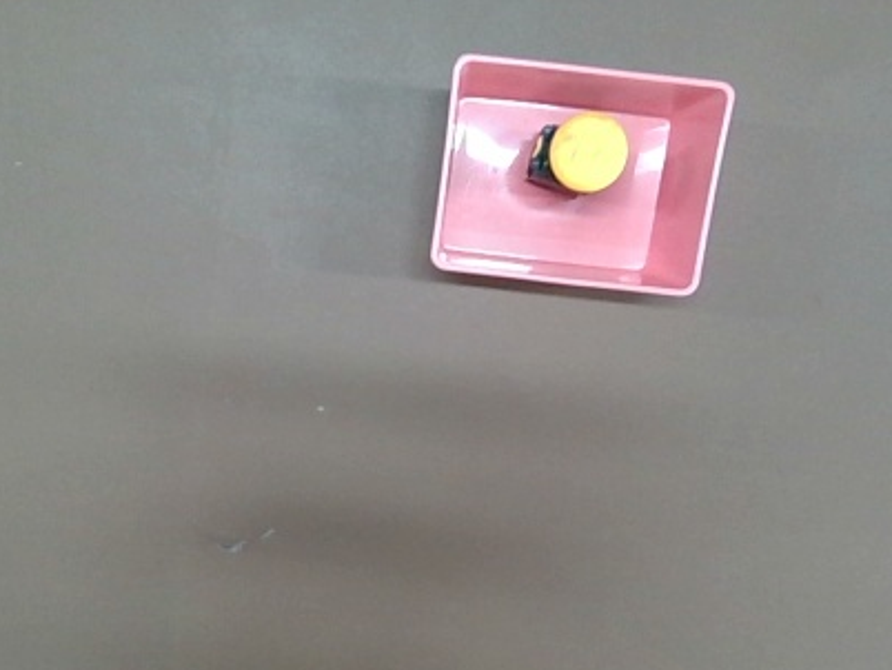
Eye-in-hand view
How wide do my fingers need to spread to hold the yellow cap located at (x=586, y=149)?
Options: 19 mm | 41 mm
41 mm
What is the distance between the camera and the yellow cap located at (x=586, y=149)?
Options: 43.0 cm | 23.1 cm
43.0 cm
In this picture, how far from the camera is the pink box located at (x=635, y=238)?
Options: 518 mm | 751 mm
518 mm
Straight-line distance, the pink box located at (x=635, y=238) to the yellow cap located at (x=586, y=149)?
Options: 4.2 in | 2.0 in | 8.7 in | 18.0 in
4.2 in
